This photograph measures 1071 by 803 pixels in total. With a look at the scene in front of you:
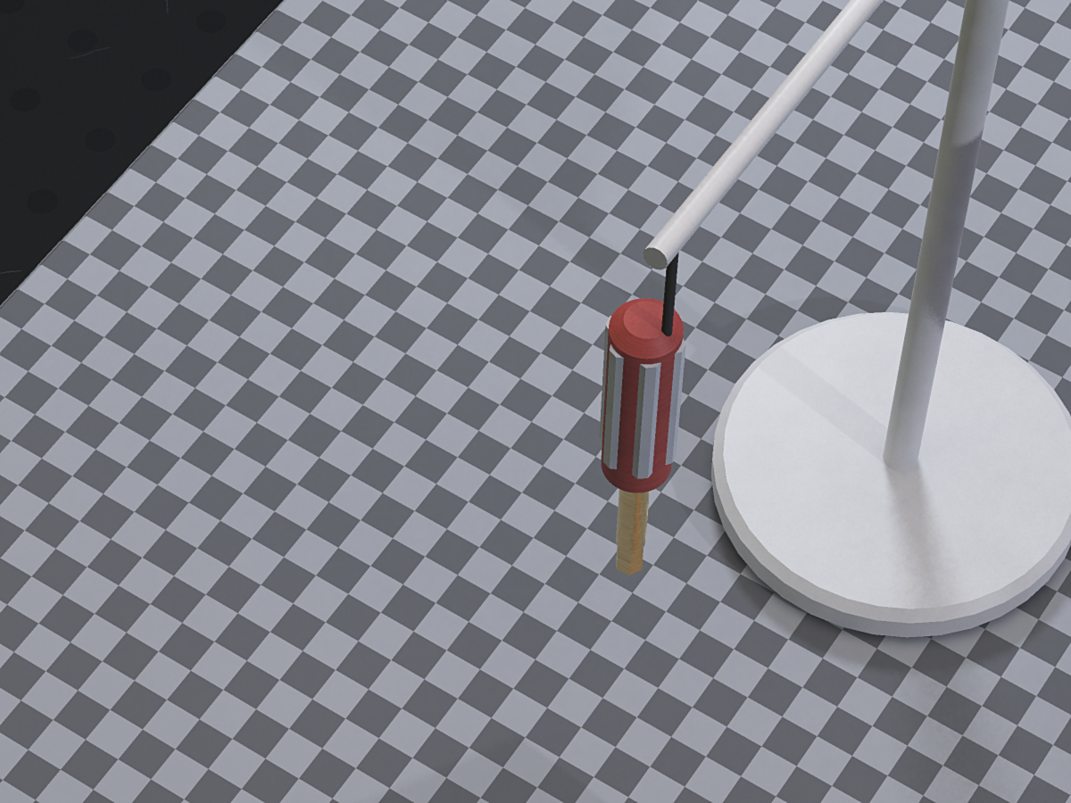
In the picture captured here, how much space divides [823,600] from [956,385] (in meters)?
0.087

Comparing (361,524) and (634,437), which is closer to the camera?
(634,437)

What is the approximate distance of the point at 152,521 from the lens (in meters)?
0.988

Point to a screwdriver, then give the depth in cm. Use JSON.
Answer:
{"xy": [639, 415], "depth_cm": 70.2}

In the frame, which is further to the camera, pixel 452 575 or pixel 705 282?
pixel 705 282

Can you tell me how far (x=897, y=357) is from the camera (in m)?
1.009

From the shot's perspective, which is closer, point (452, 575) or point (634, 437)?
point (634, 437)

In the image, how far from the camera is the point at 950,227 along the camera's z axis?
88.8cm

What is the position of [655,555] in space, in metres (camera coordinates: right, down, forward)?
(0.036, 0.046, 0.984)

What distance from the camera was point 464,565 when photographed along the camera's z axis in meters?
0.981

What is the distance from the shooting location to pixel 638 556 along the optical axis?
76.0 centimetres

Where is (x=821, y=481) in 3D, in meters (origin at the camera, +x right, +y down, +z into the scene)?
(0.085, 0.024, 0.983)

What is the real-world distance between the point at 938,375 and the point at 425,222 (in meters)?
0.172

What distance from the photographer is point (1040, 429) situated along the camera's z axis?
995 millimetres

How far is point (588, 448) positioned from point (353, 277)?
0.097 metres

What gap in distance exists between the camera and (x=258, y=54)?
3.584 ft

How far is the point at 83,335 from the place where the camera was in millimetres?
1026

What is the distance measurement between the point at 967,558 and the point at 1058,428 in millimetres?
55
